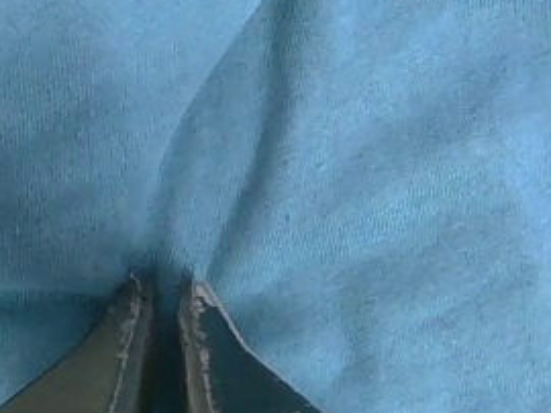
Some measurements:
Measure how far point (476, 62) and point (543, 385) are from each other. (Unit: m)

0.062

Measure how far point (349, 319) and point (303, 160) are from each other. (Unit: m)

0.030

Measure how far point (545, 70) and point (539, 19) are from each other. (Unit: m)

0.009

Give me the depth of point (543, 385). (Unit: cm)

15.8

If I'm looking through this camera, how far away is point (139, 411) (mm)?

103

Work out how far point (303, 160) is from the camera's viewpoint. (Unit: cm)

13.6

